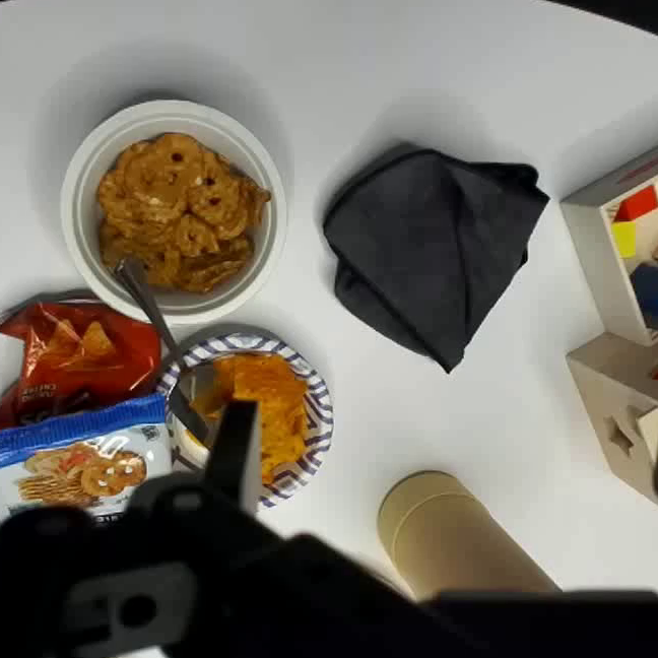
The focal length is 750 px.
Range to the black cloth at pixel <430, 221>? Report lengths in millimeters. Estimated at 592 mm.
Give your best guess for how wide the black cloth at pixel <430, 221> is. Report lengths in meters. Approximately 0.149 m.
